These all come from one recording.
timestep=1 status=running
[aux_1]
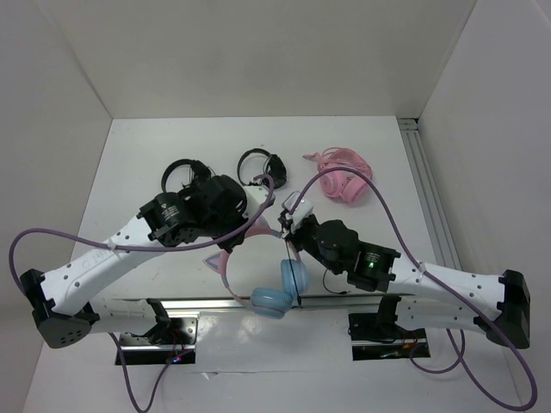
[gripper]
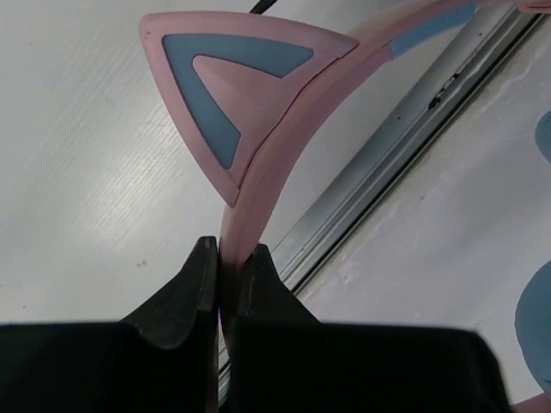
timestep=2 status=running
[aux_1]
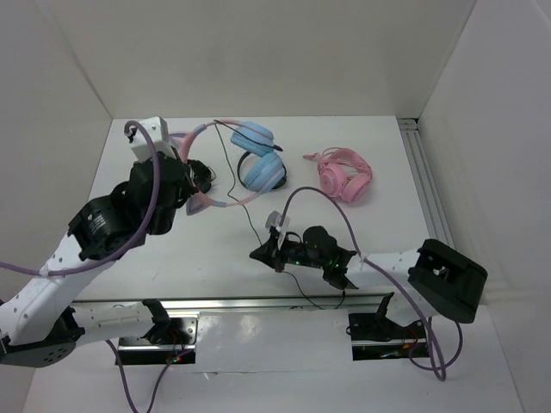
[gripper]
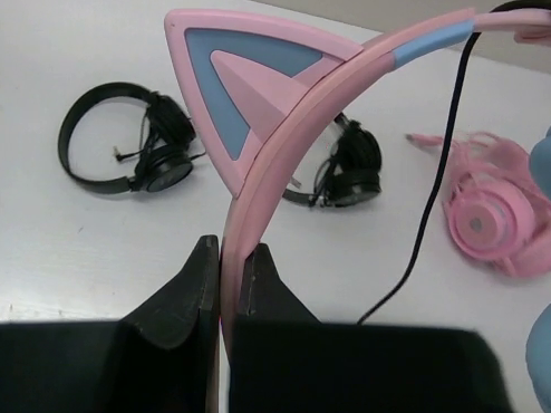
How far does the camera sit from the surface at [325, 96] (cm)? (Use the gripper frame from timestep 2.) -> 11.1 cm
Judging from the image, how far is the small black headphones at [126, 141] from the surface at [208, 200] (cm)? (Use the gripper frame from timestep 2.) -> 13.2 cm
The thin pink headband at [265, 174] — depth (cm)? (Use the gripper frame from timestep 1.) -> 11.5 cm
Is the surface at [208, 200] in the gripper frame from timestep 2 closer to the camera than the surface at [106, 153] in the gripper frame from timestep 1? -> No
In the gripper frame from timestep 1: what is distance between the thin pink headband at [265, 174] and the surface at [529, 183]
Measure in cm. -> 33.8 cm
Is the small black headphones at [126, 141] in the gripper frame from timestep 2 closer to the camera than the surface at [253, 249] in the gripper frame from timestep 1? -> No
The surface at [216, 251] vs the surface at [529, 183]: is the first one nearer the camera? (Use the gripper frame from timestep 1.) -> Yes
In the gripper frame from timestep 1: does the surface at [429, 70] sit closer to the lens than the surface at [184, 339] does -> No
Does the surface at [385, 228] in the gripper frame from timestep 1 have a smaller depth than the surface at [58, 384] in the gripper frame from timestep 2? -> No
